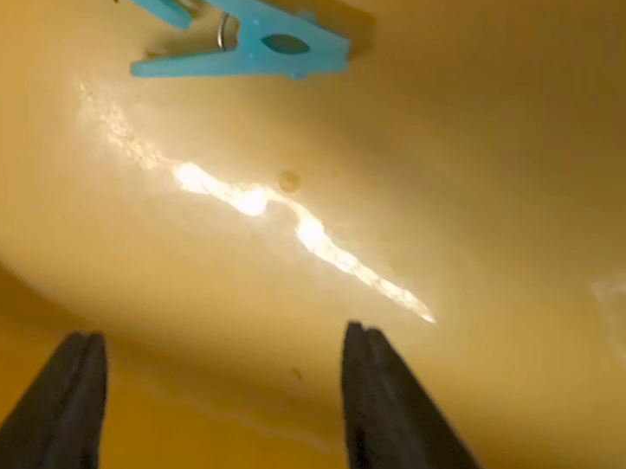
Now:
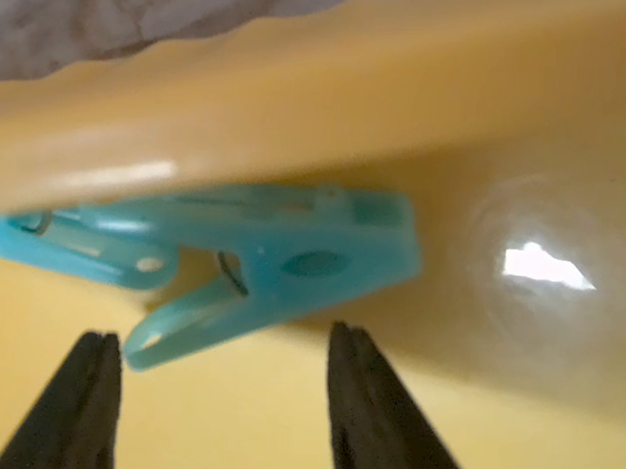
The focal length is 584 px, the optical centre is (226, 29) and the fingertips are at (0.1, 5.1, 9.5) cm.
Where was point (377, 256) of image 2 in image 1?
[325, 53]
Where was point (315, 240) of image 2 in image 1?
[292, 28]
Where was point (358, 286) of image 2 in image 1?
[306, 68]
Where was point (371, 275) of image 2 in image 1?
[317, 63]
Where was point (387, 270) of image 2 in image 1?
[328, 64]
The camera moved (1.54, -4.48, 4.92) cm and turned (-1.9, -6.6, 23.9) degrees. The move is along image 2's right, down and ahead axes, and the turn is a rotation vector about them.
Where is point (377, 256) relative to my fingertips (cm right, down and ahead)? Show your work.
Match in image 1: (325, 53)
Lens distortion: small
Without the rotation = (325, 53) rotated by (1.9, 6.6, -23.9) degrees = (391, -23)
Parallax in y = -23 - 256 = -279 px
Pixels from centre = -23 - 29 = -52 px
Depth = (focal length × move down - pixels from centre × move ahead) / parallax = (584 × (-4.48) - (-52) × 4.92) / (-279) = (-2616.32 - (-255.84)) / (-279) = -2360.48 / (-279) = 8.5 cm
Right of the camera ≈ 2.2 cm
Down from the camera ≈ 3.1 cm
From the fingertips = (right, down, depth) - fingertips = (2.2, 3.1, 8.5) - (0.1, 5.1, 9.5) = (2.1, -2.0, -1.0) cm
Is that point where the fingertips would close? no
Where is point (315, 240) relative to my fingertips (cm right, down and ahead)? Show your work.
Match in image 1: (292, 28)
Lens distortion: small
Without the rotation = (292, 28) rotated by (1.9, 6.6, -23.9) degrees = (349, -32)
Parallax in y = -32 - 240 = -272 px
Pixels from centre = -32 - 29 = -61 px
Depth = (focal length × move down - pixels from centre × move ahead) / parallax = (584 × (-4.48) - (-61) × 4.92) / (-272) = (-2616.32 - (-300.12)) / (-272) = -2316.2 / (-272) = 8.5 cm
Right of the camera ≈ 1.3 cm
Down from the camera ≈ 2.9 cm
From the fingertips = (right, down, depth) - fingertips = (1.3, 2.9, 8.5) - (0.1, 5.1, 9.5) = (1.2, -2.2, -1.0) cm
Is that point where the fingertips would close? no
